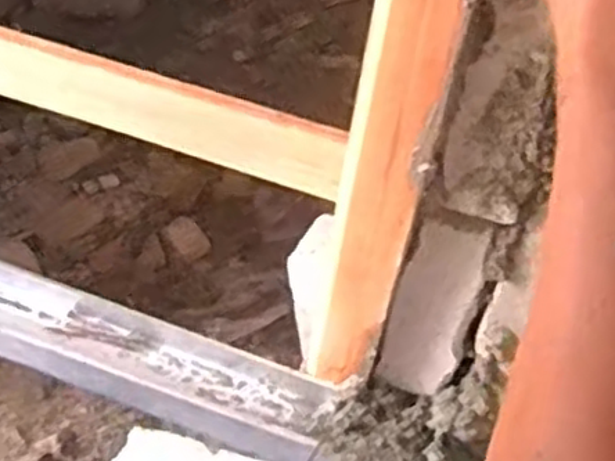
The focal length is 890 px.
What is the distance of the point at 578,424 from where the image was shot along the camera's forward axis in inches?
11.17

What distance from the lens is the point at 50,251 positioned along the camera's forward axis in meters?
1.247

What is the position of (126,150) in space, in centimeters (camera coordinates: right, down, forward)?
(-28.0, -12.3, 136.5)

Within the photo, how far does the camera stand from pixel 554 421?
29.0cm

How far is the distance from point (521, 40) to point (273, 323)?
747 mm

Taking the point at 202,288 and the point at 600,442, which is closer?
the point at 600,442

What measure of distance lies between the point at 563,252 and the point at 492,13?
0.208 meters

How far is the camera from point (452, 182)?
554mm

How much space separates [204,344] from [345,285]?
0.172 meters

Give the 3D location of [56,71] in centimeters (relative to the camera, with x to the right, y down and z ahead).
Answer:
(-21.5, -13.5, 75.7)

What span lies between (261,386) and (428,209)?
0.804ft

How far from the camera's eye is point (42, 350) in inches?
27.61

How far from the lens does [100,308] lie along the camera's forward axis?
0.758 meters

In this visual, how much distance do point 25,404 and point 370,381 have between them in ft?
1.744

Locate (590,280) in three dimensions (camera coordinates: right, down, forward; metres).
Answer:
(0.094, 0.017, 0.298)

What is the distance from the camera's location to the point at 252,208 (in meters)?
1.365

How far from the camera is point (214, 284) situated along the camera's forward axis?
1.237 m

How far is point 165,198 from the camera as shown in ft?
4.426

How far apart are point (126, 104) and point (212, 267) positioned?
539 millimetres
